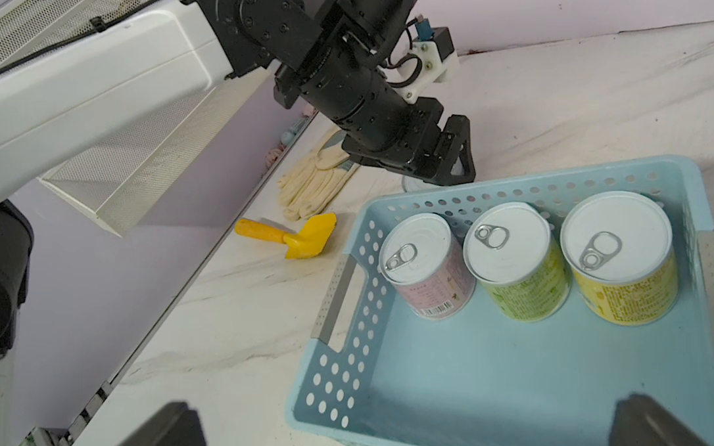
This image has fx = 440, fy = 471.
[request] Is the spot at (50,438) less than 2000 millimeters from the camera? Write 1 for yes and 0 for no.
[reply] 1
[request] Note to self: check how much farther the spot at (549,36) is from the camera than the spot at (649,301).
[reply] ~268 millimeters
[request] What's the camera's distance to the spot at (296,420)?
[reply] ~356 millimeters
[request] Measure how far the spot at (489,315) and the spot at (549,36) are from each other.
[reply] ~393 millimeters
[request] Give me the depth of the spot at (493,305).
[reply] ~408 millimeters
